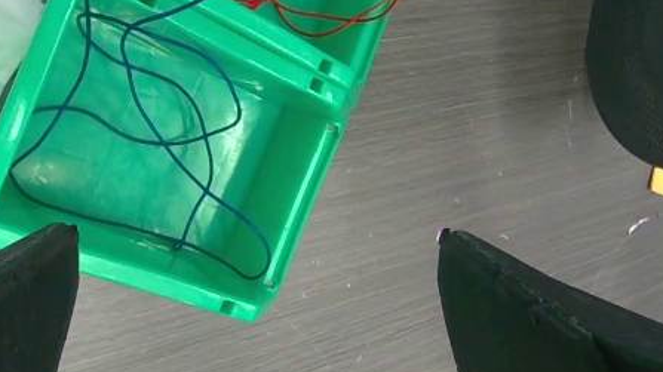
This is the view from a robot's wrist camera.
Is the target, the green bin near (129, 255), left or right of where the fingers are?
Left
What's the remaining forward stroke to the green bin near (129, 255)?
73 millimetres
